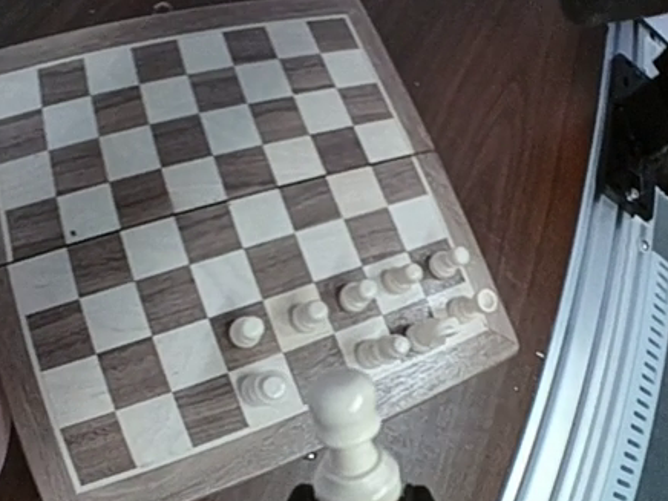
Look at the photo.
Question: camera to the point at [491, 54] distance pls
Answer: about 42.1 cm

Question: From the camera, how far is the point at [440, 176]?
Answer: about 32.9 cm

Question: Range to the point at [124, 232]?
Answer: about 25.9 cm

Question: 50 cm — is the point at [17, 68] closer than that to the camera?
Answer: yes

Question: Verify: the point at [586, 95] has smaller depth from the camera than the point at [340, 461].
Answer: no

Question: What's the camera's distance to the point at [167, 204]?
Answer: about 27.1 cm

